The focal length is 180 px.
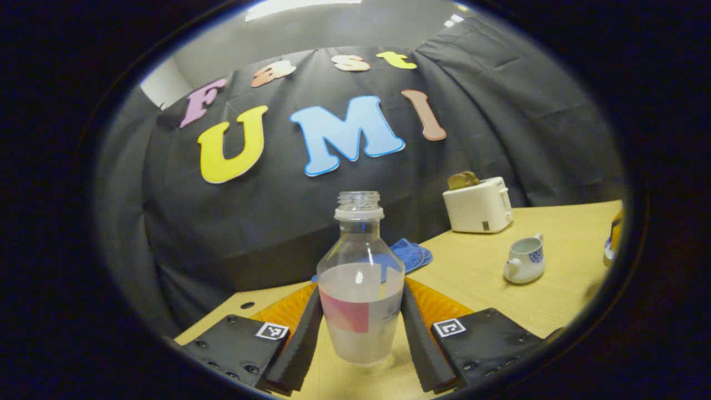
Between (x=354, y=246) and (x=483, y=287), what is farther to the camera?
(x=483, y=287)

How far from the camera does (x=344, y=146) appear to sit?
1.929 feet

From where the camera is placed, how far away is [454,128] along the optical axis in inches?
27.71

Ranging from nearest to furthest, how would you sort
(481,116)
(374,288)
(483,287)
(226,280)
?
(374,288)
(483,287)
(226,280)
(481,116)

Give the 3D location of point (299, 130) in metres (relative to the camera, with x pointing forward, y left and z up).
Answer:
(0.585, 0.212, 0.305)

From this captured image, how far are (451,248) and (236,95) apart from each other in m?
1.173

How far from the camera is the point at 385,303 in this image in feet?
0.308

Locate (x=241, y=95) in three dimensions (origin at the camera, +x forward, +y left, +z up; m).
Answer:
(0.575, 0.557, 0.594)

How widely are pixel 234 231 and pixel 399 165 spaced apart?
0.662 metres

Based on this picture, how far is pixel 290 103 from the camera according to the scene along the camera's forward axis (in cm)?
59.3

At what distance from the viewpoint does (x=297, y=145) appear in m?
0.580

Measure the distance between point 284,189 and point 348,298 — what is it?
538 mm

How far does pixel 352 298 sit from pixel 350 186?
0.513 meters

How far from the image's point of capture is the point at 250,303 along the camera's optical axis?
1.401 ft

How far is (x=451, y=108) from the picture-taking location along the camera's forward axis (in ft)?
2.362

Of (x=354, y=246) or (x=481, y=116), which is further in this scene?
(x=481, y=116)

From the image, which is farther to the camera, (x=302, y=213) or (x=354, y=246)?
(x=302, y=213)

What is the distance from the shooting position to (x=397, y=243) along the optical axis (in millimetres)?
578

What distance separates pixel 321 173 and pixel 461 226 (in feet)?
1.722

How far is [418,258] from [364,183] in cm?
32.0

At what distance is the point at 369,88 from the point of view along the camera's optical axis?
64.7cm

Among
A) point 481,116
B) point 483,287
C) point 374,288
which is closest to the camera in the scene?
point 374,288

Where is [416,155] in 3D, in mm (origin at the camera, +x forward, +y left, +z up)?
(636, -235, 205)
